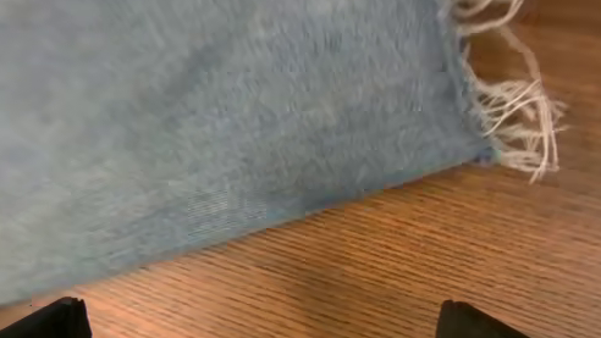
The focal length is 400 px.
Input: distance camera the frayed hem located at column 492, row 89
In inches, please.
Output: 5.1 inches.
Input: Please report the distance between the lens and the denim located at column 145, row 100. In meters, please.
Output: That's 0.151 meters.
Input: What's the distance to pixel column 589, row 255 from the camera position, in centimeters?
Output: 13.0 centimeters.
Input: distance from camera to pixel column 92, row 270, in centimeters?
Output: Pixel column 92, row 270 sits about 16.4 centimeters away.
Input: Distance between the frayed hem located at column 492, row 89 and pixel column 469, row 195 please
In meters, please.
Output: It comes to 0.034 meters.
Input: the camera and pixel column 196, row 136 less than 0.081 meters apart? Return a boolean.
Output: false
